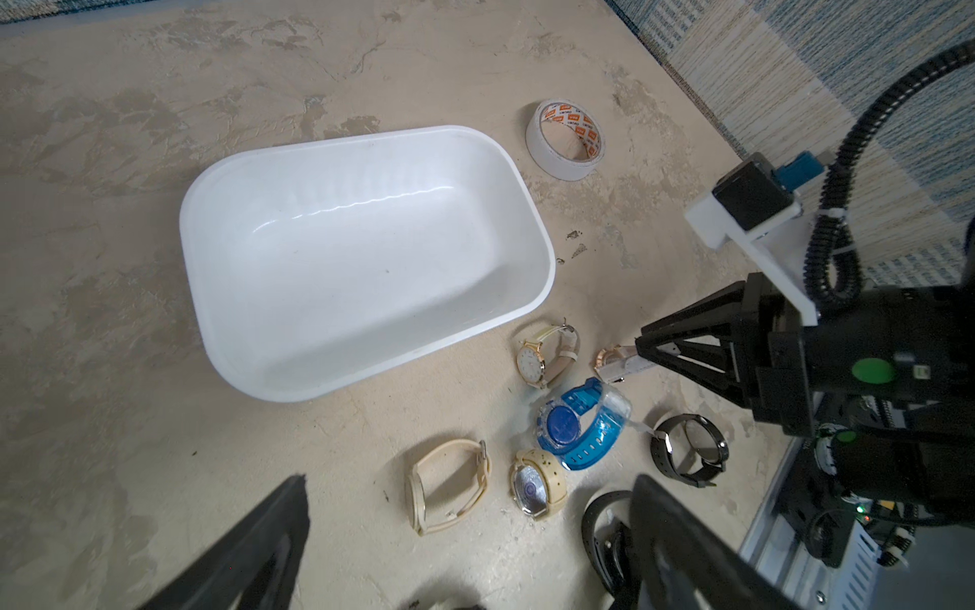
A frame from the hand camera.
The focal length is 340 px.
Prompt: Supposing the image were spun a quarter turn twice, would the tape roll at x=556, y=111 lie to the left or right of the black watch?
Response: right

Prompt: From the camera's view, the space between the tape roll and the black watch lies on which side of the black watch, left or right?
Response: left

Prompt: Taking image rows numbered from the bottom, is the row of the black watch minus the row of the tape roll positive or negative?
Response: negative

